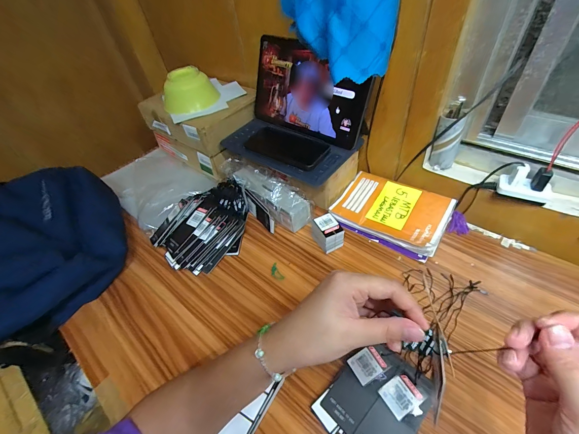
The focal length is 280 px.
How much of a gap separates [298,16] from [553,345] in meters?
0.44

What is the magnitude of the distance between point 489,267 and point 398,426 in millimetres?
299

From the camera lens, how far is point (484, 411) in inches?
13.30

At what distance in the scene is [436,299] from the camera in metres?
0.44

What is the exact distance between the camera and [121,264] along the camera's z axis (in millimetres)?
554

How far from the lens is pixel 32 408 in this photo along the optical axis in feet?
1.29

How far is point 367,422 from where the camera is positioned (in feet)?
1.11

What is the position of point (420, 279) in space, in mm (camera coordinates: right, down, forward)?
(218, 105, 470)

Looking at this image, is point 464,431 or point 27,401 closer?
point 464,431

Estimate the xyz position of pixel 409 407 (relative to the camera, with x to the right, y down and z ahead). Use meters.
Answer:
(0.144, 0.228, 0.335)

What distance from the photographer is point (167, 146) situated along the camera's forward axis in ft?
2.62

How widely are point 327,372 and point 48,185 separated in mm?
647

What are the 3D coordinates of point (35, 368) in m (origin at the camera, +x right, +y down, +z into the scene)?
(-0.436, 0.260, 0.482)

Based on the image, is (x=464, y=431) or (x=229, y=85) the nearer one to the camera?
(x=464, y=431)

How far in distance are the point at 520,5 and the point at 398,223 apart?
353 millimetres

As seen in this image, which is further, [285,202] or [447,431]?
[285,202]

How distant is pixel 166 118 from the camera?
67.5 centimetres

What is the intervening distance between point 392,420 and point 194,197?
19.98 inches

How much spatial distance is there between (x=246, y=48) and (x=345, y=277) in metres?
0.64

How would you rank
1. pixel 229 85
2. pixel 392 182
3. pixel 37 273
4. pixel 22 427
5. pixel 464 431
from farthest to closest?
pixel 229 85 → pixel 392 182 → pixel 37 273 → pixel 22 427 → pixel 464 431

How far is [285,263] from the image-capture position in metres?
0.53

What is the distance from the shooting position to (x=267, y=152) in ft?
1.95

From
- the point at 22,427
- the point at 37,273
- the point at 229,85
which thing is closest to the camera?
the point at 22,427
